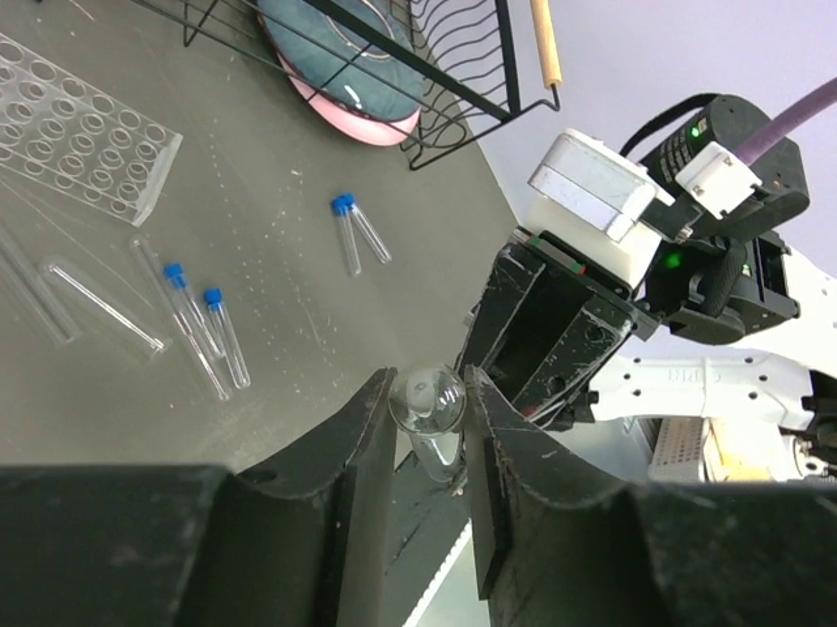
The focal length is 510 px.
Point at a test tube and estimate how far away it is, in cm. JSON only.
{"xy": [213, 299], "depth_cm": 42.7}
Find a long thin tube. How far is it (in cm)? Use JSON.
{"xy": [30, 286], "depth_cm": 34.8}
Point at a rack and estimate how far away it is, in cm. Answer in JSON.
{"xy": [461, 38], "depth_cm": 69.8}
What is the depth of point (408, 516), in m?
0.533
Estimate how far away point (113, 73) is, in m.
0.413
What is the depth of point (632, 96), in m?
0.656
